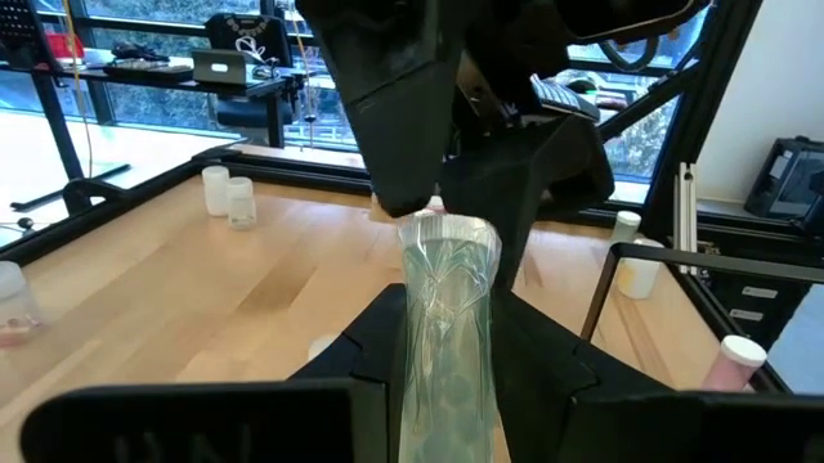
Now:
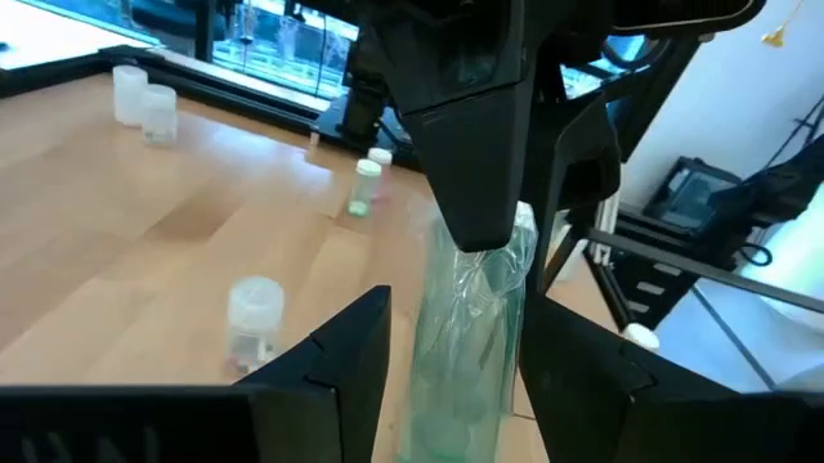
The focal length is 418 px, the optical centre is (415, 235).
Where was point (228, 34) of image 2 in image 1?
[295, 116]
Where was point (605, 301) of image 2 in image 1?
[699, 313]
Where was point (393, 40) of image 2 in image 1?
moved
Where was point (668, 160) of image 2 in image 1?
[764, 145]
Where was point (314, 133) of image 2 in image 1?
[374, 192]
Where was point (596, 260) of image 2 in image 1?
[682, 270]
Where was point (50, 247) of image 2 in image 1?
[165, 331]
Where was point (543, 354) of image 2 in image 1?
on the gripper
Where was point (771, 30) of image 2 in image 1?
out of view
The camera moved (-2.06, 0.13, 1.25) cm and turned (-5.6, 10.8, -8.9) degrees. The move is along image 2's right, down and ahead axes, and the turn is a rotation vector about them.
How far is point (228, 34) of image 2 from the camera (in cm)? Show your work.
Match in image 1: (295, 116)
Lens distortion: small
Without the rotation = (295, 116) rotated by (5.6, -10.8, 8.9) degrees = (224, 34)
Disparity in x = 224 − 228 = -4 px, too small to triangulate
Depth by eye ≈ 240.2 cm
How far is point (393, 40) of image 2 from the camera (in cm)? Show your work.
Match in image 1: it moved, so can't triangulate
Depth by eye ≈ 11.0 cm
